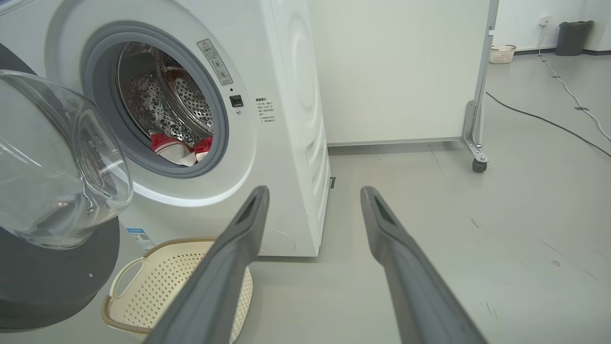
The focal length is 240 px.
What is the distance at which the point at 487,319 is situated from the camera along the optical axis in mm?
492

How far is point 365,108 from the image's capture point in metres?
1.005

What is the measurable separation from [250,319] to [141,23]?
655mm

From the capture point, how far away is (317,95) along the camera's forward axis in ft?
2.511

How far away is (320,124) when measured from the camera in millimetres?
800

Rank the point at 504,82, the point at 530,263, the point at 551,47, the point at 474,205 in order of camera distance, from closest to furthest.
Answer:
the point at 530,263, the point at 474,205, the point at 504,82, the point at 551,47

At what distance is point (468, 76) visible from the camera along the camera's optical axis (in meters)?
0.873

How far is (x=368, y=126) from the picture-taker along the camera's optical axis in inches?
41.31

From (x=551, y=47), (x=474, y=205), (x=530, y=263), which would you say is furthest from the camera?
(x=551, y=47)

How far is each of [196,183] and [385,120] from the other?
0.806m

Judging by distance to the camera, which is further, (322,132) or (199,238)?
(322,132)

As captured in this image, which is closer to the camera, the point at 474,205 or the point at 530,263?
the point at 530,263

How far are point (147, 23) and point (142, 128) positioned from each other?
30.3cm

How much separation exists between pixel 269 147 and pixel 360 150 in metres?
0.854

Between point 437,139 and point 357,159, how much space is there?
0.364 meters

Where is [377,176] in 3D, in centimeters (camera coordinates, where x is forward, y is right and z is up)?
(102.2, 31.6, 5.1)

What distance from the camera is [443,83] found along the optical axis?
90.2 cm

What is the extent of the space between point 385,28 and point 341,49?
0.167 metres

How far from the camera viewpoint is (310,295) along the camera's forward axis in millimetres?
609

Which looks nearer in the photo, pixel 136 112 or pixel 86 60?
pixel 86 60

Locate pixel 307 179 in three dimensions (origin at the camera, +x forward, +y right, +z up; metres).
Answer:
(0.567, 0.007, 0.019)

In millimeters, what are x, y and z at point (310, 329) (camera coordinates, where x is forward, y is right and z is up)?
(539, 14, -327)

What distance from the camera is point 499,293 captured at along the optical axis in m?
0.534
